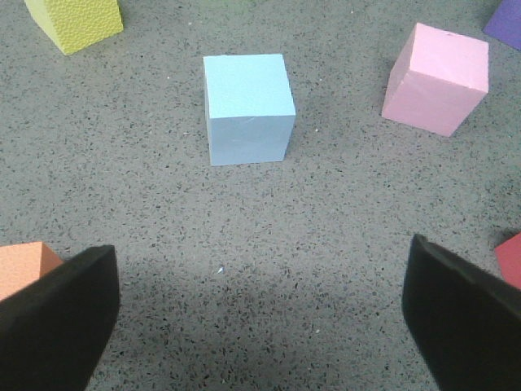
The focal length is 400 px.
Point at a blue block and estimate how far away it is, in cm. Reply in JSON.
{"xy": [250, 107], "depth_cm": 27.6}
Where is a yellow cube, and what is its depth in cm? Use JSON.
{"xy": [75, 24], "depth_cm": 34.6}
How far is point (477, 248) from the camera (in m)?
0.307
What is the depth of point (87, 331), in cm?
8.3
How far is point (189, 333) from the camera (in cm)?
25.5
